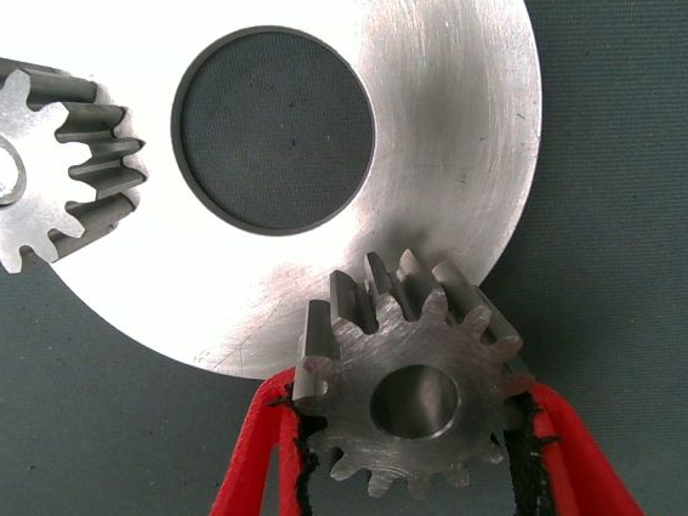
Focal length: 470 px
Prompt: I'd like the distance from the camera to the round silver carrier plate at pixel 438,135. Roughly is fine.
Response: 0.12m

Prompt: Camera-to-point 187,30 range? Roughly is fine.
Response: 0.11m

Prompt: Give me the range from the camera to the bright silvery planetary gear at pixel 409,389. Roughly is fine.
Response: 0.08m

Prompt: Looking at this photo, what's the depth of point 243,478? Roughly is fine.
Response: 0.07m

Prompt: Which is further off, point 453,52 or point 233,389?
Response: Point 233,389

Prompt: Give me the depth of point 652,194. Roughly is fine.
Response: 0.14m

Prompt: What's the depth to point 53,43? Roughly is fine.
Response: 0.11m

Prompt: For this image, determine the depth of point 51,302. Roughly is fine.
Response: 0.14m

